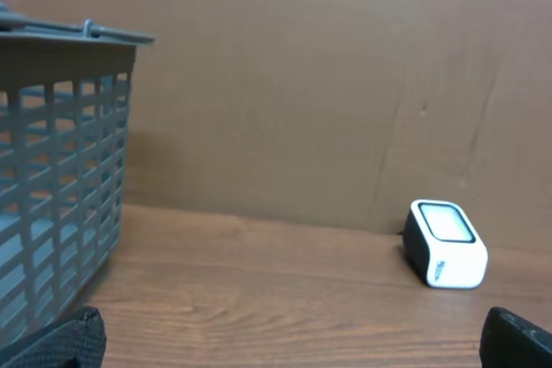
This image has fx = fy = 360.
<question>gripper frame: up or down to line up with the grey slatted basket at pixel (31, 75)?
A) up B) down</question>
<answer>A</answer>
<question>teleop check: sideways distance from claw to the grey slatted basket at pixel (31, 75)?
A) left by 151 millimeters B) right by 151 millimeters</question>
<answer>A</answer>
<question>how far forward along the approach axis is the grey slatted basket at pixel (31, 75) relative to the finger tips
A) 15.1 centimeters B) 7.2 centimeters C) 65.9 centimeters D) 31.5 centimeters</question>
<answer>A</answer>
